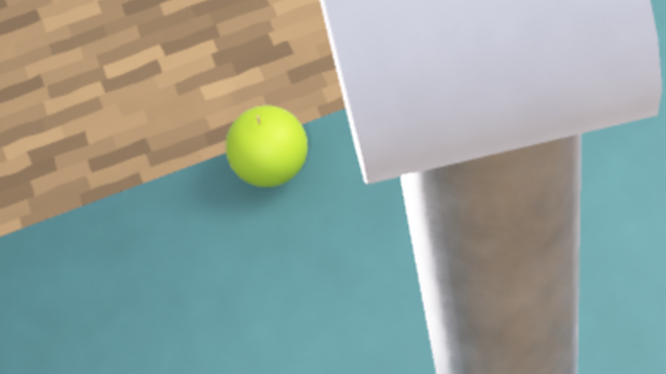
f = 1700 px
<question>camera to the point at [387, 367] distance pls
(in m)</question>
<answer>1.36 m.</answer>
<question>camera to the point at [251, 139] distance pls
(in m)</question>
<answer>1.43 m.</answer>
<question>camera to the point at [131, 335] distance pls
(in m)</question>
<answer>1.41 m.</answer>
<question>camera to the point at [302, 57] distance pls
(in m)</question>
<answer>2.39 m.</answer>
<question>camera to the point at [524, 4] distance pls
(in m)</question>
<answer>0.60 m.</answer>
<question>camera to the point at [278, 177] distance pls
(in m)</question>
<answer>1.44 m.</answer>
